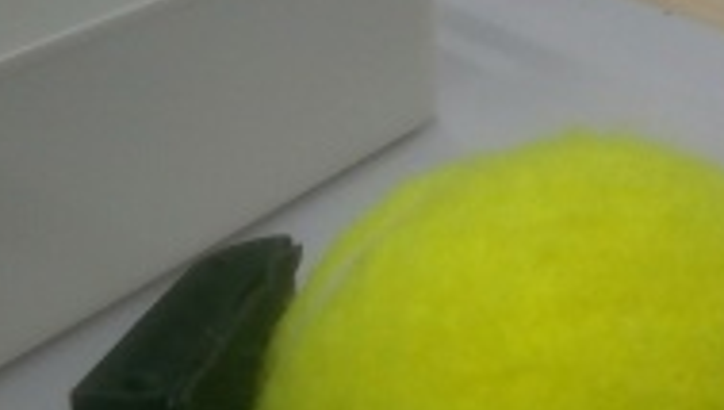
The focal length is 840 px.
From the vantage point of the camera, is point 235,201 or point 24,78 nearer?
point 24,78

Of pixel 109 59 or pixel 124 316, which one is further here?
pixel 124 316

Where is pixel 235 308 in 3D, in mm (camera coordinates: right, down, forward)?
(-12, 10, 81)

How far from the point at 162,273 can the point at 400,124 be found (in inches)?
4.17

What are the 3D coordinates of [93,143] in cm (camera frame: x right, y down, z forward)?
(-7.5, -1.7, 25.3)

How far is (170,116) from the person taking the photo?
0.27 m

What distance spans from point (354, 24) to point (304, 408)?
236 millimetres

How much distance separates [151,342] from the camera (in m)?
0.08

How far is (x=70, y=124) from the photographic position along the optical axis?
0.808 feet

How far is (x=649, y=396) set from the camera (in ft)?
0.19

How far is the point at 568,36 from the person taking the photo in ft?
1.29

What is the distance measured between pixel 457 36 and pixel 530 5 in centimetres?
4.8

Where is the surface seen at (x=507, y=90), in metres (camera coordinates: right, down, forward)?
(0.064, -0.050, 0.361)

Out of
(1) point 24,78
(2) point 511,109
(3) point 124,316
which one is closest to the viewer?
(1) point 24,78

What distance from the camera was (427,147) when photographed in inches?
13.25

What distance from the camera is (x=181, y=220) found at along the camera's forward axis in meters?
0.28

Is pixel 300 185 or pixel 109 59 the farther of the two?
pixel 300 185

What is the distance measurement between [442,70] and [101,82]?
0.17 m

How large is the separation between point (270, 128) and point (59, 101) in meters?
0.07

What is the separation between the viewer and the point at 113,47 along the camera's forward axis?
0.800ft

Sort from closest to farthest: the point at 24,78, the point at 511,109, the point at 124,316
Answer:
the point at 24,78, the point at 124,316, the point at 511,109

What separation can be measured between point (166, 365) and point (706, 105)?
1.025 feet

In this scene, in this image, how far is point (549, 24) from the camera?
15.93 inches
